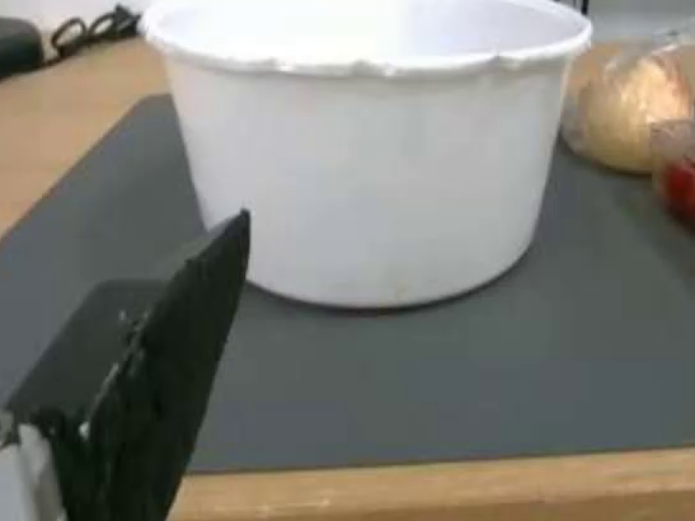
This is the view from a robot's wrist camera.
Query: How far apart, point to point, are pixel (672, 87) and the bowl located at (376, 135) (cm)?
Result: 27.2
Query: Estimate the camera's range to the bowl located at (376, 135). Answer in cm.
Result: 25.6
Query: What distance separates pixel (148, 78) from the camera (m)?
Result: 0.649
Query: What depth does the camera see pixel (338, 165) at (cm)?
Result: 26.3
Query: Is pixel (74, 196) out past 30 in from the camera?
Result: No
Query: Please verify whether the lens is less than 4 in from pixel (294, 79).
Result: No
